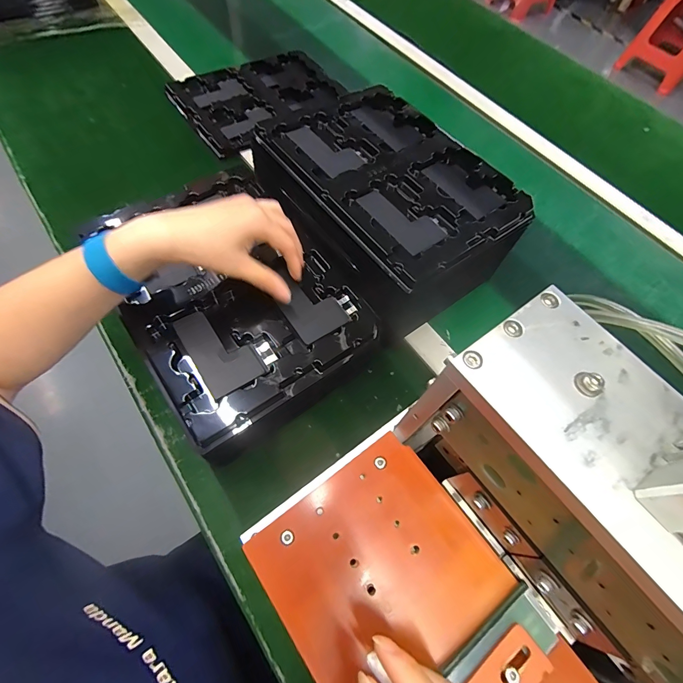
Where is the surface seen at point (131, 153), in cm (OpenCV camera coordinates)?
(-37.9, -34.1, 65.4)

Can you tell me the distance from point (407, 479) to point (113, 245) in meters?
0.29

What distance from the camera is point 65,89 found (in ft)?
2.12

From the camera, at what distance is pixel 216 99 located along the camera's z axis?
2.111ft

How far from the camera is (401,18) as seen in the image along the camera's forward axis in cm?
90.1

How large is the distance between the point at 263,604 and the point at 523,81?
1064 mm

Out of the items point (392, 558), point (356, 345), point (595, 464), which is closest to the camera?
point (595, 464)

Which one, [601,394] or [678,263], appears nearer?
[601,394]

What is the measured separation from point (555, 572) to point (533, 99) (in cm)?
94.4

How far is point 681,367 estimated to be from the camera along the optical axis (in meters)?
0.18

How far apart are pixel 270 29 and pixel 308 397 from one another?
0.90 meters

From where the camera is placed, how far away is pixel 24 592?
8.00 inches

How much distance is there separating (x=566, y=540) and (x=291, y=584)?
0.17m

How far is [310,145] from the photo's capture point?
1.422 feet

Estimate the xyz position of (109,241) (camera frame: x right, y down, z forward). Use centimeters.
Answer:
(-18.3, -7.9, 28.5)

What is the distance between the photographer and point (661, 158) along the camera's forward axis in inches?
25.95

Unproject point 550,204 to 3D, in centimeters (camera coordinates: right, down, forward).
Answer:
(34.2, -22.5, 59.4)

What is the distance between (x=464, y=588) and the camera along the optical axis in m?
0.25

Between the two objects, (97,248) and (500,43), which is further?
(500,43)

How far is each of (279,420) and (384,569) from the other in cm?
19.6

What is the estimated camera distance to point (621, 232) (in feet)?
1.87

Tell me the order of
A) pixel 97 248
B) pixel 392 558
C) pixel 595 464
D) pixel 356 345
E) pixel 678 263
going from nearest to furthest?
pixel 595 464
pixel 392 558
pixel 97 248
pixel 356 345
pixel 678 263

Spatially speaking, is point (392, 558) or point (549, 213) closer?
point (392, 558)
